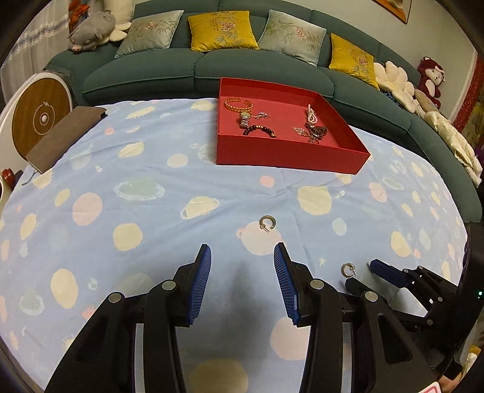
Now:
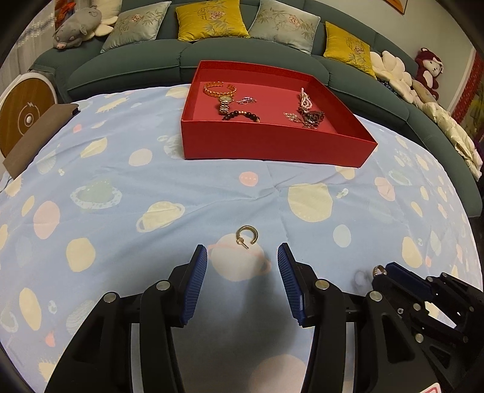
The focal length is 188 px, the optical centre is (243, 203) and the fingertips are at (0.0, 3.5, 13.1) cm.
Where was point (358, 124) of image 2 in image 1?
[355, 138]
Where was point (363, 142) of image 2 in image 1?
[358, 153]
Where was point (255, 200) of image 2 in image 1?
[273, 197]
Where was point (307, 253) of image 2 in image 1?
[312, 238]
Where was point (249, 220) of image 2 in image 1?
[269, 212]
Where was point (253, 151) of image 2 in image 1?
[270, 160]
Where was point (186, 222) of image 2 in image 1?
[220, 212]
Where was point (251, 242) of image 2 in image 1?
[271, 227]
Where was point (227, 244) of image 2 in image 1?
[253, 229]
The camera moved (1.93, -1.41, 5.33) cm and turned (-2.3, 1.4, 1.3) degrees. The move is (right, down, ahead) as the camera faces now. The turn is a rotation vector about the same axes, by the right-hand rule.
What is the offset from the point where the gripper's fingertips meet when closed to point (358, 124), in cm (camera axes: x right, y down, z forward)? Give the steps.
Same point in image 1: (355, 138)
Lens distortion: too large to triangulate
Depth: about 22.3 cm
Right of the camera: about 17.2 cm
Down from the camera: about -11.7 cm
Offset = (right, down, depth) - fingertips = (17.2, -11.7, 22.3) - (0.0, 3.5, 13.1) = (17.2, -15.2, 9.2) cm
Between the fingers? no
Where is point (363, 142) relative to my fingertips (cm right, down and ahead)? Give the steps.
Same point in image 1: (358, 153)
Lens distortion: large, but it has little effect on this depth
Corrected for the turn = (358, 153) rotated by (2.3, -1.4, -1.3) degrees = (352, 143)
Disparity in x = 352 - 363 = -11 px
Pixels from centre = 352 - 243 = 109 px
Depth = (focal length * move right - pixels from centre * move ahead) / disparity = (188 * 1.93 - 109 * 5.33) / (-11) = (362.84 - 580.97) / (-11) = -218.13 / (-11) = 19.8 cm
Right of the camera: about 15.6 cm
Down from the camera: about -7.9 cm
Offset = (right, down, depth) - fingertips = (15.6, -7.9, 19.8) - (0.0, 3.5, 13.1) = (15.6, -11.4, 6.7) cm
Between the fingers? no
